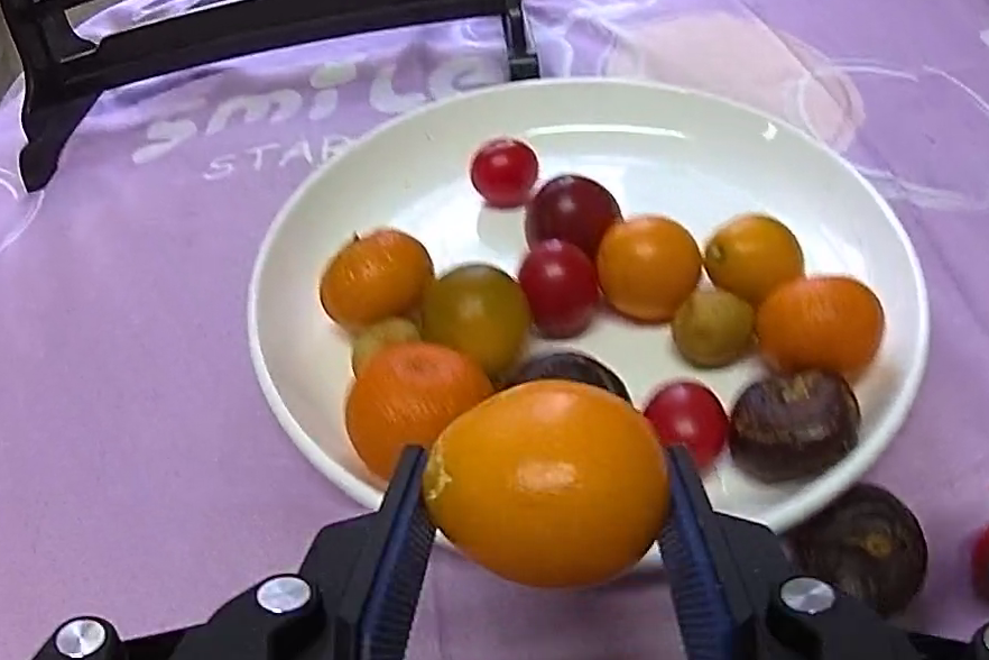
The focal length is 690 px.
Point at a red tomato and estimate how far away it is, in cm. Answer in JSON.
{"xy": [506, 172], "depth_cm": 29.9}
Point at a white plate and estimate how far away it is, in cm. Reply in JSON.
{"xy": [686, 156], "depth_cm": 32.6}
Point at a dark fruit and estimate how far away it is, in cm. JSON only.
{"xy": [792, 425], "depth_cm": 19.0}
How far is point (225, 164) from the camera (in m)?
0.35
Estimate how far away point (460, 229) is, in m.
0.30
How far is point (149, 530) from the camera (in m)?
0.21
